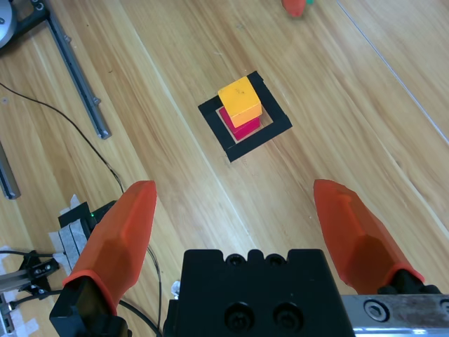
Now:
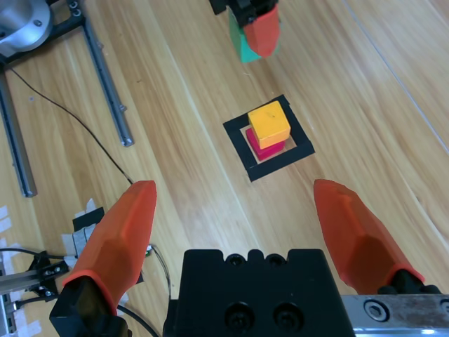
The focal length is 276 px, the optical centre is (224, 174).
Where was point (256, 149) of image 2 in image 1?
[231, 128]
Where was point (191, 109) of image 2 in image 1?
[165, 94]
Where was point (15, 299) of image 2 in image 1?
[9, 300]
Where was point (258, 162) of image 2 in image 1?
[236, 142]
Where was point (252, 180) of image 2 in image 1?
[231, 160]
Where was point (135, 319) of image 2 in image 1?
[128, 309]
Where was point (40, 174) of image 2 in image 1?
[21, 175]
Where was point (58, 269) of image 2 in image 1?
[48, 267]
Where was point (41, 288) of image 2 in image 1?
[33, 286]
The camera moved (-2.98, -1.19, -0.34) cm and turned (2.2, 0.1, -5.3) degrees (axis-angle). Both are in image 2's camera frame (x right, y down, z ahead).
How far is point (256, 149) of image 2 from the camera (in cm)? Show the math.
Same point in image 1: (231, 128)
Lens distortion: small
With the camera's turn undone = (231, 128) rotated by (-2.2, -0.1, 5.3) degrees = (234, 140)
Parallax in x = 234 - 256 = -22 px
Pixels from centre = 234 - 224 = 10 px
Depth = (focal length * move right - pixels from centre * move ahead) / parallax = (276 * (-2.98) - 10 * (-0.34)) / (-22) = (-822.48 - (-3.4)) / (-22) = -819.08 / (-22) = 37.2 cm
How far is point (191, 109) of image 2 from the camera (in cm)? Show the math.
Same point in image 1: (165, 94)
Lens distortion: small
With the camera's turn undone = (165, 94) rotated by (-2.2, -0.1, 5.3) degrees = (172, 100)
Parallax in x = 172 - 191 = -19 px
Pixels from centre = 172 - 224 = -52 px
Depth = (focal length * move right - pixels from centre * move ahead) / parallax = (276 * (-2.98) - (-52) * (-0.34)) / (-19) = (-822.48 - 17.68) / (-19) = -840.16 / (-19) = 44.2 cm
